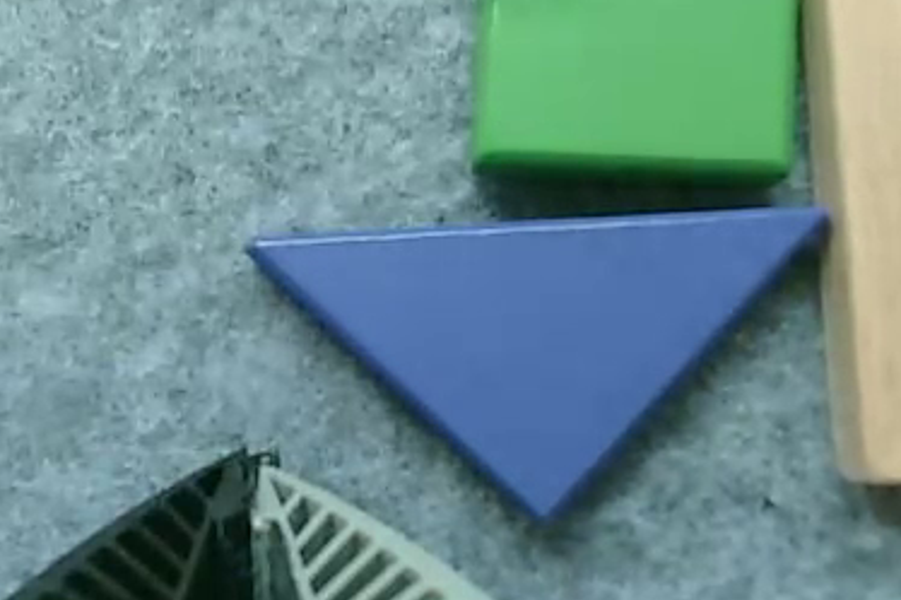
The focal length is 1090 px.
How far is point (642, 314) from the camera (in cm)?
11.6
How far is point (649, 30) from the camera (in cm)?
11.7
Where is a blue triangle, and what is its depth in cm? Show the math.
Location: (536, 336)
Edges: (537, 222), (555, 513)
Apparent size = √((555 − 537)² + (513 − 222)²) = 292 px
Real size ≈ 3.1 cm
Depth = focal length × real size / apparent size = 1090 × 3.1 / 292 = 11.6 cm
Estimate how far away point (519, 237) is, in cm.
11.7
